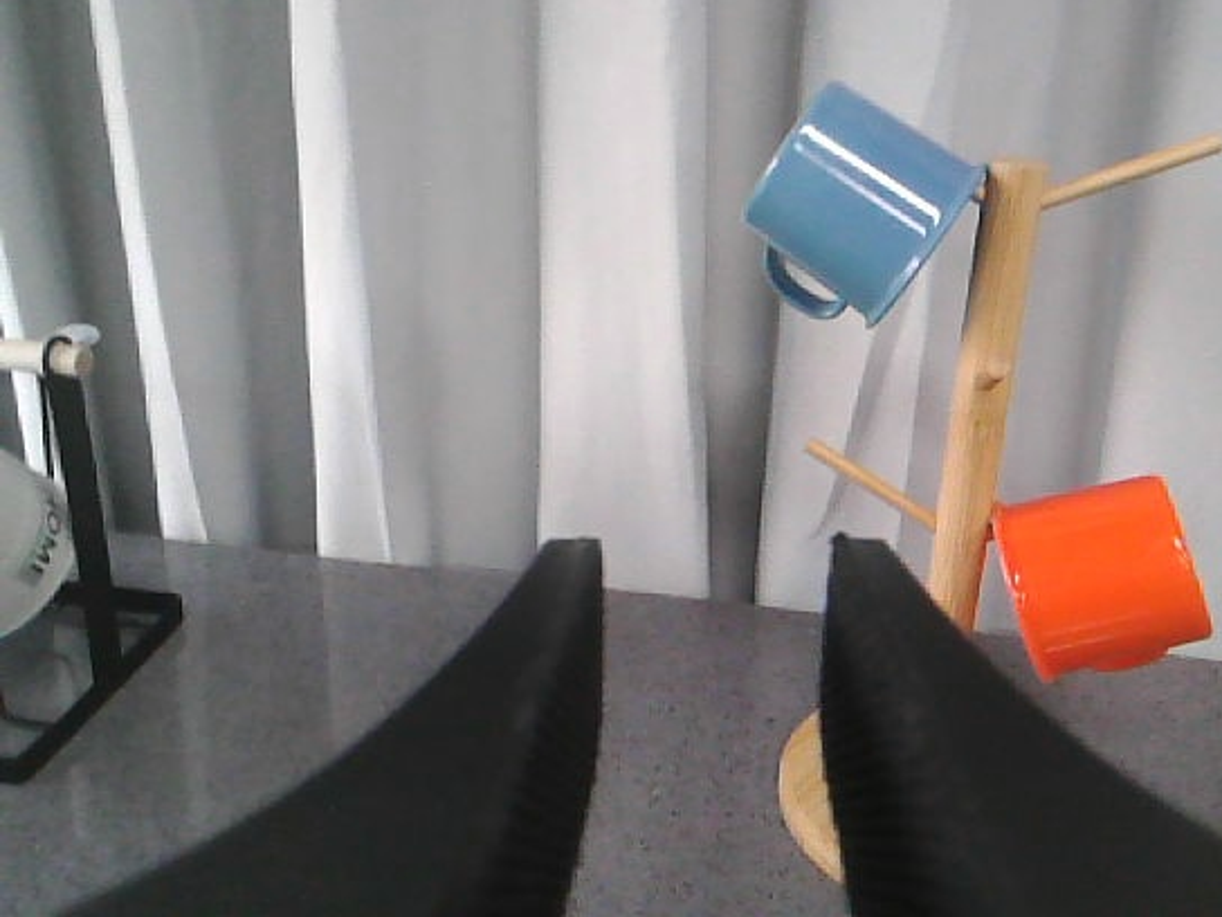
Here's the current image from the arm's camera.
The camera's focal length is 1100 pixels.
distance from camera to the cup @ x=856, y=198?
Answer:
about 39.6 cm
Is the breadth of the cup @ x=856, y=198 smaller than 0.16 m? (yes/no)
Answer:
yes
